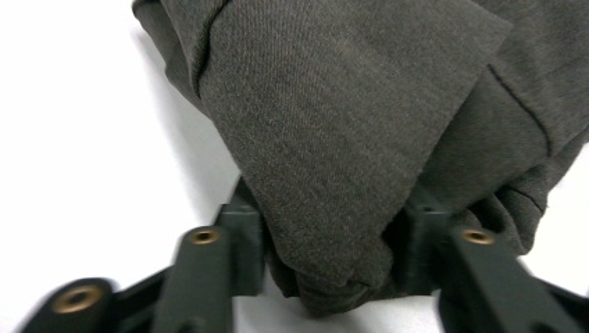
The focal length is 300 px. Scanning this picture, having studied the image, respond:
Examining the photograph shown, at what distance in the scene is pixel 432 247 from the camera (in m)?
0.074

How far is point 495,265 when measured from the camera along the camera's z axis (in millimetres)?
59

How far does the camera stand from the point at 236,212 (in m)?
0.074

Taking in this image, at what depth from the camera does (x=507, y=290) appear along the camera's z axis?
0.053 m

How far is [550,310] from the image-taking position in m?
0.050

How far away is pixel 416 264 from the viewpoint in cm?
7.5

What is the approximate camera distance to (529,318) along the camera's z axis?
0.048 meters

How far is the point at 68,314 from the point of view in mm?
51

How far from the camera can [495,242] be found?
6.6 cm
